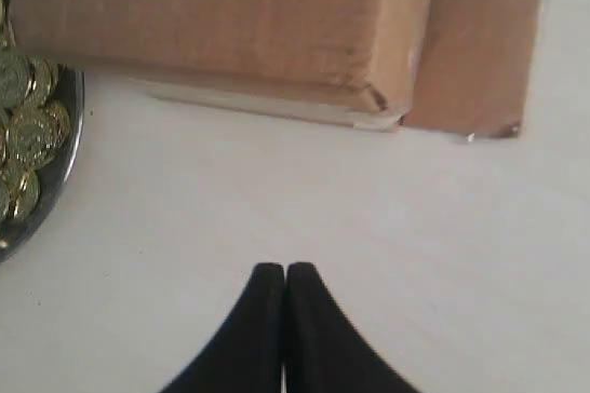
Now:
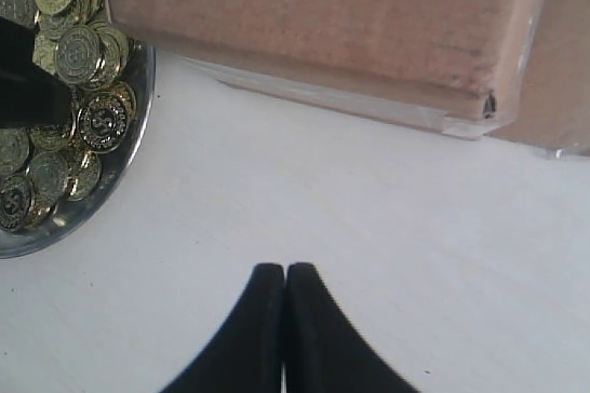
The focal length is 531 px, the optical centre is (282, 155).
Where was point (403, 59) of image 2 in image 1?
[287, 63]
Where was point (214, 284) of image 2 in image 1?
[159, 293]
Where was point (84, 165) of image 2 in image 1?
[23, 187]
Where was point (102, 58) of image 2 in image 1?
[33, 80]
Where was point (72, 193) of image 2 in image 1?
[14, 216]
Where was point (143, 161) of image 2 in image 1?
[81, 177]
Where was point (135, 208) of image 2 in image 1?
[77, 226]
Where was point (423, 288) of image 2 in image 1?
[355, 277]
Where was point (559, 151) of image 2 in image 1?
[471, 136]
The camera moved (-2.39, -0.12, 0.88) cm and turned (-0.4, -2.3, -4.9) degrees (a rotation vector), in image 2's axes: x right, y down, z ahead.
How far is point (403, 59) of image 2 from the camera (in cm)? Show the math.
In image 1: (287, 63)
Lens distortion: small
Corrected for the turn = (287, 63) rotated by (0.4, 2.3, 4.9) degrees = (316, 61)
Parallax in x = 316 − 403 = -87 px
Pixels from centre = 316 − 282 = 34 px
Depth = (focal length × move right − pixels from centre × move ahead) / parallax = (531 × (-2.39) − 34 × 0.88) / (-87) = (-1269.09 − 29.92) / (-87) = -1299.01 / (-87) = 14.9 cm
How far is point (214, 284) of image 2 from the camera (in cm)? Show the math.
In image 1: (159, 293)
Lens distortion: small
Corrected for the turn = (159, 293) rotated by (0.4, 2.3, 4.9) degrees = (170, 278)
Parallax in x = 170 − 214 = -44 px
Pixels from centre = 170 − 282 = -112 px
Depth = (focal length × move right − pixels from centre × move ahead) / parallax = (531 × (-2.39) − (-112) × 0.88) / (-44) = (-1269.09 − (-98.56)) / (-44) = -1170.53 / (-44) = 26.6 cm
